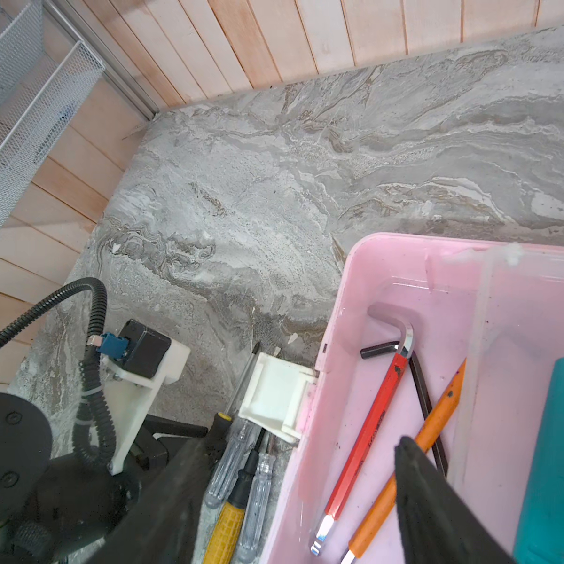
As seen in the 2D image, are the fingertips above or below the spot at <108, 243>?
below
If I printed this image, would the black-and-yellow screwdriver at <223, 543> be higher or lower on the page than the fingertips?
lower
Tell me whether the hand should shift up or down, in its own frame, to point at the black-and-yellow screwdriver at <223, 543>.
down
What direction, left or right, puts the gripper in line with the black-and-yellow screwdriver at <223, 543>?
left
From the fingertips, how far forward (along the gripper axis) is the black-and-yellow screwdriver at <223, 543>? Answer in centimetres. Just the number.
7.9
